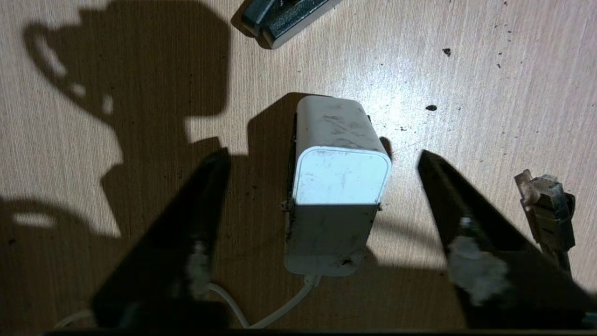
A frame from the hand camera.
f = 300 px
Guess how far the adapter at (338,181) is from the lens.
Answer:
92 millimeters
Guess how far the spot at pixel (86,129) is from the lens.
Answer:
140 millimeters
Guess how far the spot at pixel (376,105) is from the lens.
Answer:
141 millimeters
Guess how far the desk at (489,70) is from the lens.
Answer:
138 millimeters
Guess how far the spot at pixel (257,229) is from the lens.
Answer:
156 millimeters
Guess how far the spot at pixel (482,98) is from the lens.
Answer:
141 millimeters
